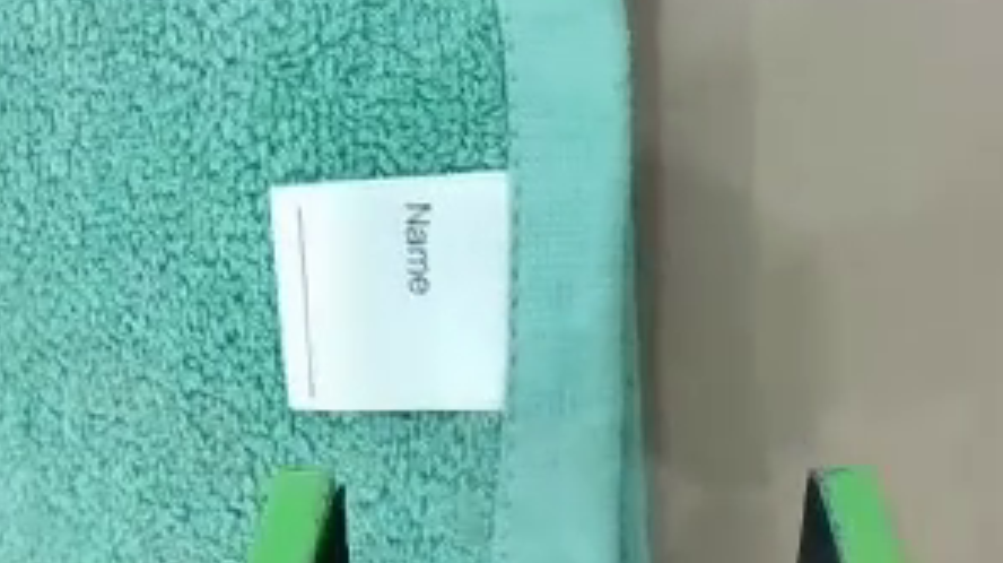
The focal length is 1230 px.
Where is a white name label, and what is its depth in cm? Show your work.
Pixel: (398, 293)
Edges: (391, 181), (391, 412)
Apparent span = 412 - 181 = 231 px
True span ≈ 3.3 cm
Depth = focal length * true span / apparent span = 1230 * 3.3 / 231 = 17.6 cm
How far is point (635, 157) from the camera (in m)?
0.17
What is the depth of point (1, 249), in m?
0.18
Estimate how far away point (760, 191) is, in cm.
16.3
